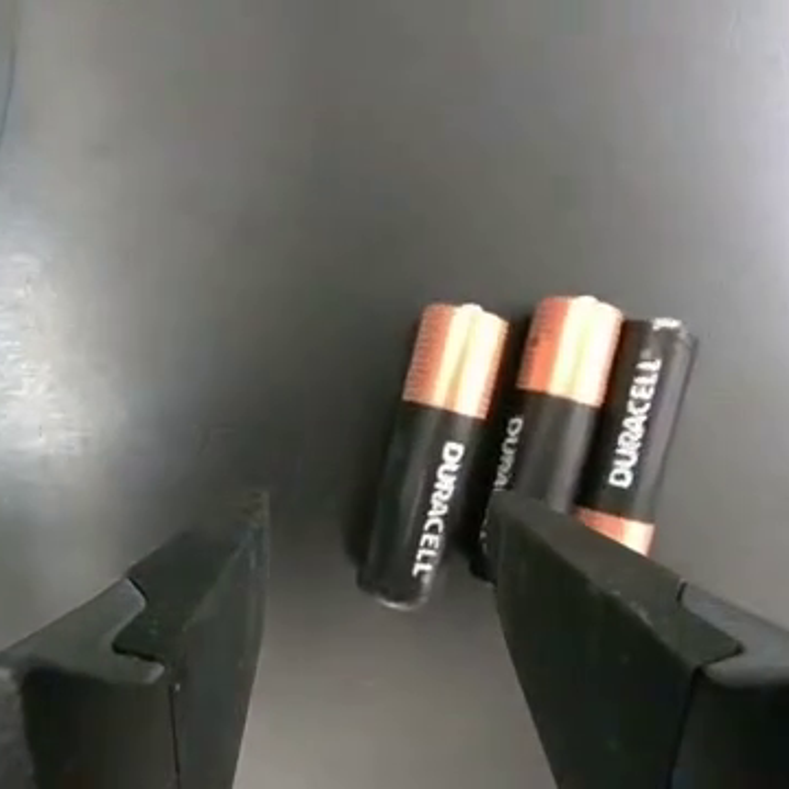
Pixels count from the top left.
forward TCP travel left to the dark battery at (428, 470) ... 10 mm.
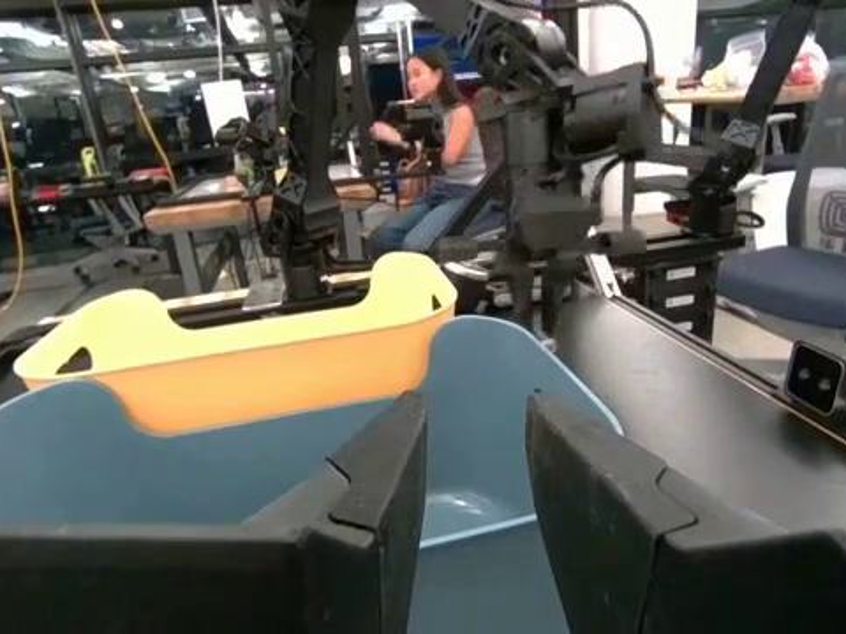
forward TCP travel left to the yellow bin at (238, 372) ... 207 mm.
